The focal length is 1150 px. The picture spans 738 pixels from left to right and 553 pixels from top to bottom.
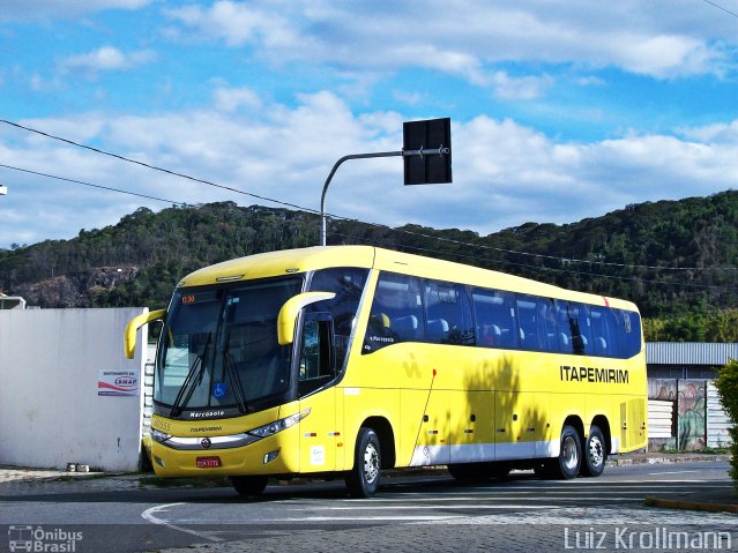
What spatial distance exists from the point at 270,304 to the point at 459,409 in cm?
505

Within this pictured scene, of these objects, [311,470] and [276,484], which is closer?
[311,470]

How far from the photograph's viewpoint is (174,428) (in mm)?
16655

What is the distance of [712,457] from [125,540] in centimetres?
2614

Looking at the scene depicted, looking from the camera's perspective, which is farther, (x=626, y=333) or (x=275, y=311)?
(x=626, y=333)

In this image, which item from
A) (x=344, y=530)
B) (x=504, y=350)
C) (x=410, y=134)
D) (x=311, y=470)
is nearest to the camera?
(x=344, y=530)

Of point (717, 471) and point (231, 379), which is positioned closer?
point (231, 379)

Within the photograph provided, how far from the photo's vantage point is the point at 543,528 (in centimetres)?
1212

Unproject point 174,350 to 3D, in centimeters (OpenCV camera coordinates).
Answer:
(-290, 110, 1715)

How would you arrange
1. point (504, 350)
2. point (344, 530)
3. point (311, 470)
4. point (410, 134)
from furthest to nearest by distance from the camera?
1. point (410, 134)
2. point (504, 350)
3. point (311, 470)
4. point (344, 530)

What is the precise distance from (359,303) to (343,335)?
2.41 feet

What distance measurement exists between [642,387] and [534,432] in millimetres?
6048

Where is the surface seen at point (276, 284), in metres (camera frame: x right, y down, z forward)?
(-1.35, 0.12, 16.75)

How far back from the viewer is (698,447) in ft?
126

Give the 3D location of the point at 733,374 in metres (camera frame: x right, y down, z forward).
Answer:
(4.75, 1.28, 14.96)

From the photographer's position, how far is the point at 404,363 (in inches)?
730

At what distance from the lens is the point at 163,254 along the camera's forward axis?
76243mm

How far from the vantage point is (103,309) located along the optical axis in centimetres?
2679

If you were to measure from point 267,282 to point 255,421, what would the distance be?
213cm

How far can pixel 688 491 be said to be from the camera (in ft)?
54.9

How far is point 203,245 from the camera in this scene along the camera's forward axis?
76.1 metres

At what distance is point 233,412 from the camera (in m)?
16.1

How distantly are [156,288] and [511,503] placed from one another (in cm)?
6098
